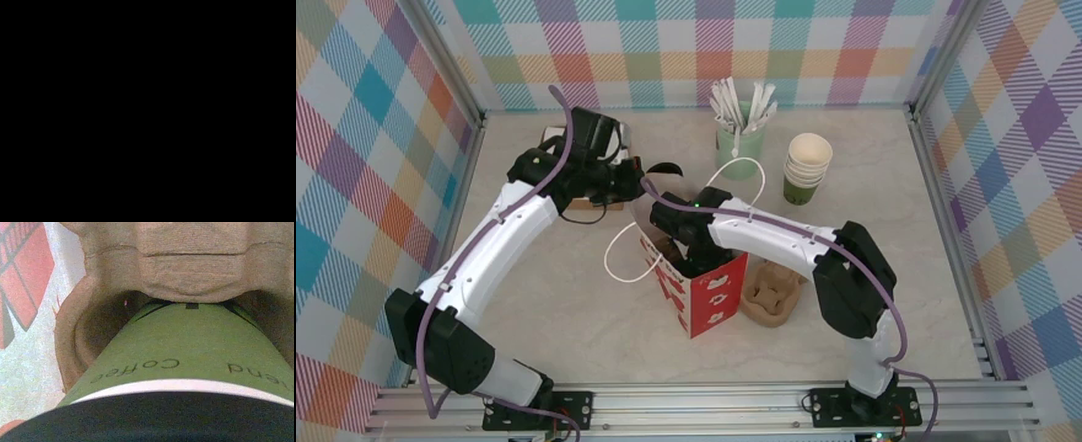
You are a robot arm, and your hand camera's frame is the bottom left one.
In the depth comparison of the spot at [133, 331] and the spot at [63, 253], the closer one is the spot at [133, 331].
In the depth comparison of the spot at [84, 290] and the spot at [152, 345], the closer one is the spot at [152, 345].
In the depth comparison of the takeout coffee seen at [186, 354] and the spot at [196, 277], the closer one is the takeout coffee seen at [186, 354].
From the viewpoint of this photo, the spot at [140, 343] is seventy-eight millimetres away.
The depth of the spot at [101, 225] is ninety-two millimetres.
